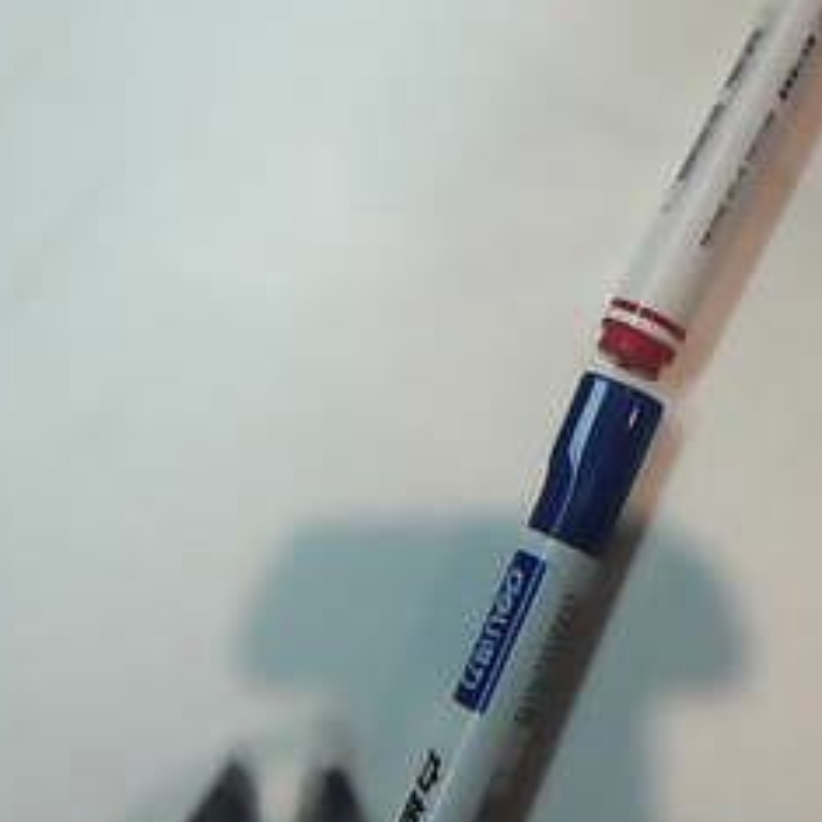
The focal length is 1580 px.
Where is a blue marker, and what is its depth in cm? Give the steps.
Position in the image: (519, 652)
Endpoints: (474, 642), (555, 677)
Size in the image = √((555 - 474)² + (677 - 642)²) = 88 px
Physical size ≈ 1.6 cm
Depth = focal length × physical size / size in the image = 1580 × 1.6 / 88 = 28.7 cm
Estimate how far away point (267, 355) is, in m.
0.318
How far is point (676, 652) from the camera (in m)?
0.287
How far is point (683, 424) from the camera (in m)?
0.299
